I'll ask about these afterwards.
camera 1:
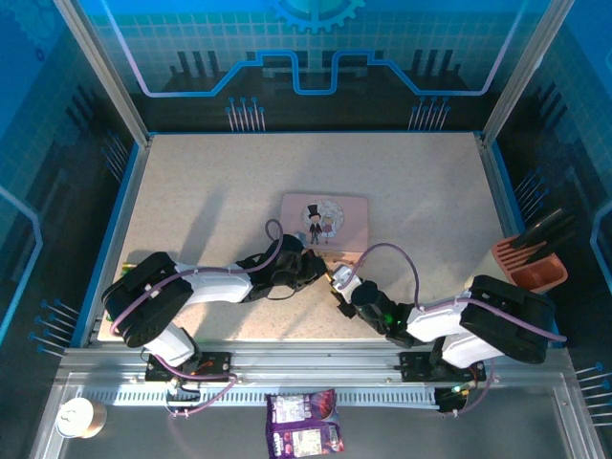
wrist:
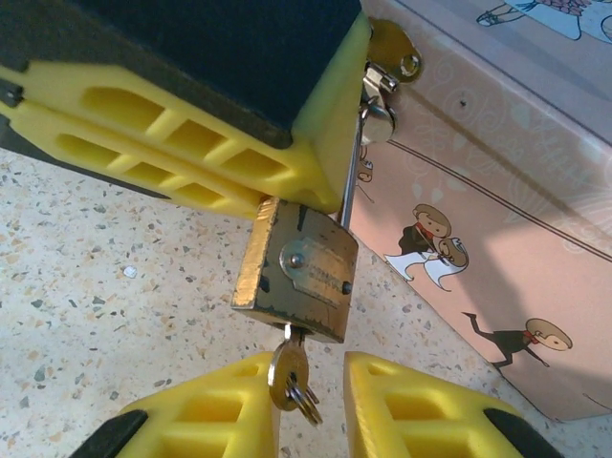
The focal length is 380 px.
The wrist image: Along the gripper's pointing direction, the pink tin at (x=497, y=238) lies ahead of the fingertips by 2.9 centimetres.
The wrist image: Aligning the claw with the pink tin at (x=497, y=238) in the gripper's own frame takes 5.4 centimetres right and 2.2 centimetres up.
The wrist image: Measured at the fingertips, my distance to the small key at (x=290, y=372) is 1.9 centimetres.
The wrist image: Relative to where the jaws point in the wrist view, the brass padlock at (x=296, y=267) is 3.2 centimetres up.
